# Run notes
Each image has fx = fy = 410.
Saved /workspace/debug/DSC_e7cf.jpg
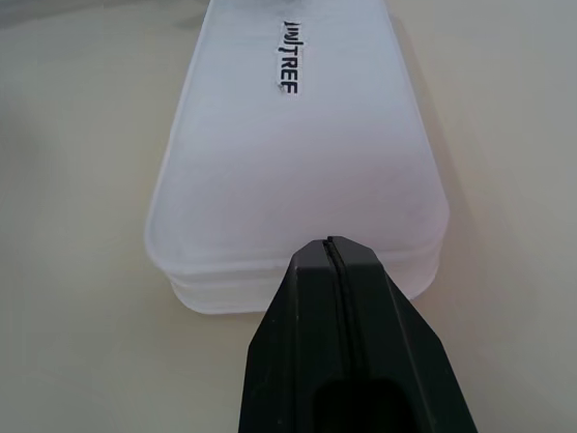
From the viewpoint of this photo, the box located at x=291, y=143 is 117 mm away.
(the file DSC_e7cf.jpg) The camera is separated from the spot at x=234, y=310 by 113 mm.
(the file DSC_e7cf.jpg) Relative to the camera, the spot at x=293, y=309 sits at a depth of 65 mm.
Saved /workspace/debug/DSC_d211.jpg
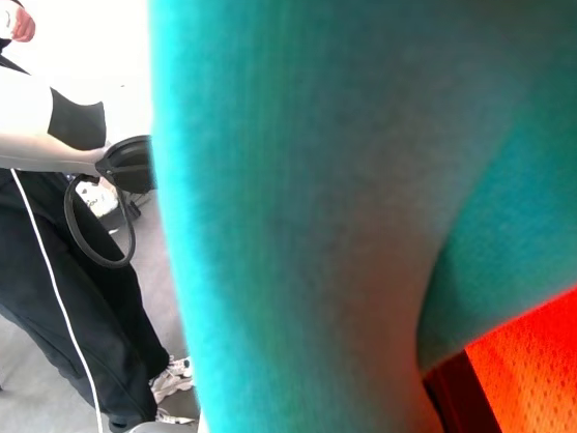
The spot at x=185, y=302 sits 61 mm from the camera.
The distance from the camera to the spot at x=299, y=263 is 57 mm.
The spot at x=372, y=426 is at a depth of 64 mm.
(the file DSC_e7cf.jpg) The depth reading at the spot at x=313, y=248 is 80 mm.
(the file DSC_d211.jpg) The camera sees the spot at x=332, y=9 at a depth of 48 mm.
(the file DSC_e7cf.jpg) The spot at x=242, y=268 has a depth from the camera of 97 mm.
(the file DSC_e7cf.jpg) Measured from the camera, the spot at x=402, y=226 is 99 mm away.
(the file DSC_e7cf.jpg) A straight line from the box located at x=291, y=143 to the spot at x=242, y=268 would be 40 mm long.
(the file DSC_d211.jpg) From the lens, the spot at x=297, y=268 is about 57 mm away.
